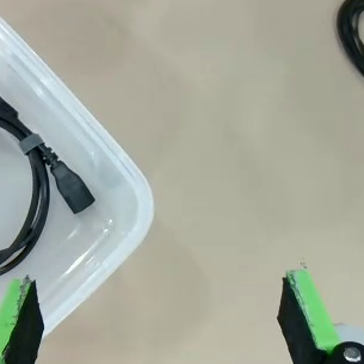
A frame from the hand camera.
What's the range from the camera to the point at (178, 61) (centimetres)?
About 44.9 cm.
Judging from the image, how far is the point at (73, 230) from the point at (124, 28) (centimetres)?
About 22.5 cm.
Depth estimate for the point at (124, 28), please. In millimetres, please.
About 448 mm.
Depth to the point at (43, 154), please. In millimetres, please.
About 351 mm.
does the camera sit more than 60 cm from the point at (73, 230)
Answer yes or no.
No.
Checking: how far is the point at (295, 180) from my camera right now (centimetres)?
About 44.1 cm.
